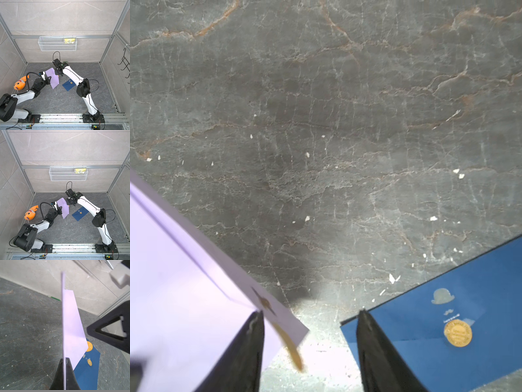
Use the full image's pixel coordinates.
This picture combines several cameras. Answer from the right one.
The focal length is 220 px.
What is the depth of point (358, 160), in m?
0.25
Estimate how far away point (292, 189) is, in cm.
25.5
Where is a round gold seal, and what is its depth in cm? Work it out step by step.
Pixel: (458, 334)
Opposite edges: (448, 340), (469, 326)
Size in pixels = sqrt((469 - 448)^2 + (340 - 326)^2) = 25 px
True size: about 2.6 cm
Distance = focal length * true size / size in pixels = 220 * 2.6 / 25 = 22.9 cm
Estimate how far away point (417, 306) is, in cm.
23.4
